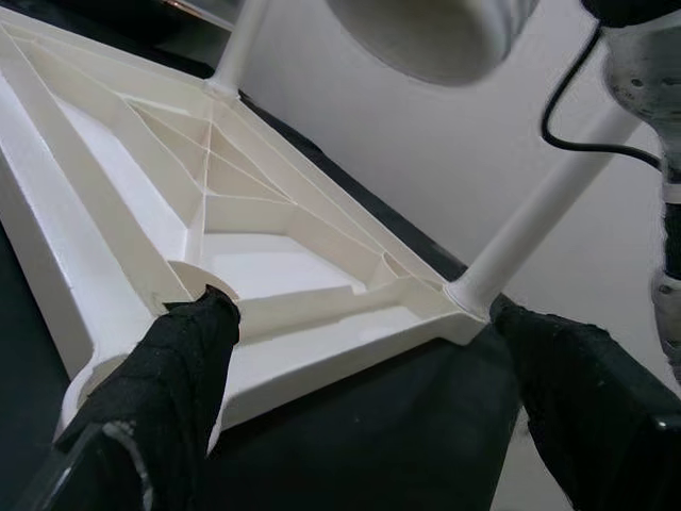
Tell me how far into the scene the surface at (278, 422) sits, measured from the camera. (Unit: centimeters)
22.1

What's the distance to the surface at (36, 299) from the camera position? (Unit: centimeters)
19.6

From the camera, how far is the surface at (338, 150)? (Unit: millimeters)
818

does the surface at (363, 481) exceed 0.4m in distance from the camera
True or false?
false

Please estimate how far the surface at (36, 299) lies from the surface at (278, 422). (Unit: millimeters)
126

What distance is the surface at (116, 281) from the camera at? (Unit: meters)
0.178

